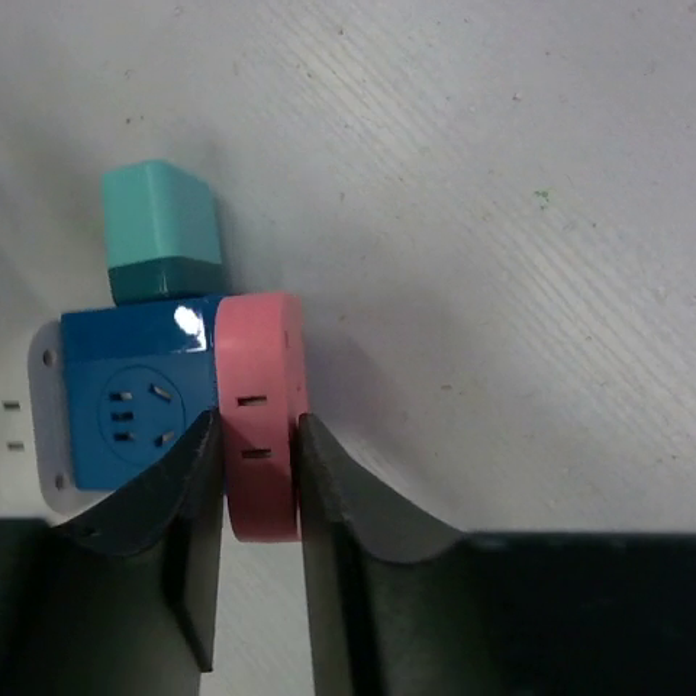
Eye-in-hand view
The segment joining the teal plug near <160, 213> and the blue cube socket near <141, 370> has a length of 5.0 cm.
